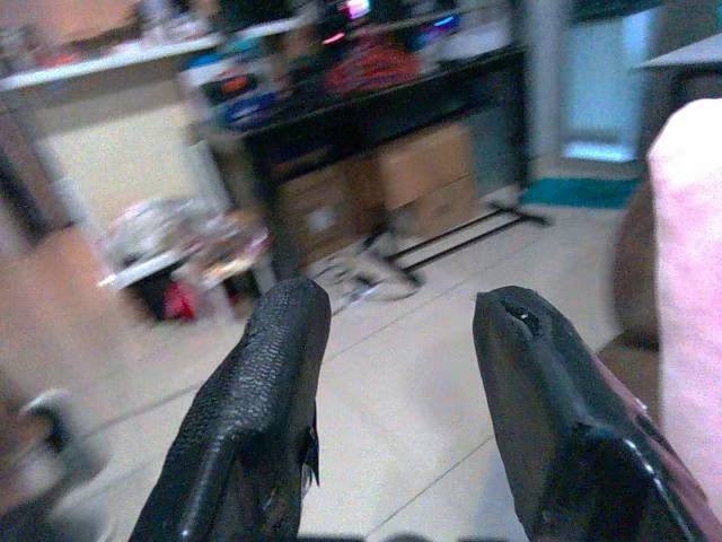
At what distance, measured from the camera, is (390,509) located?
3.316 feet

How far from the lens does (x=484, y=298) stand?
0.332ft
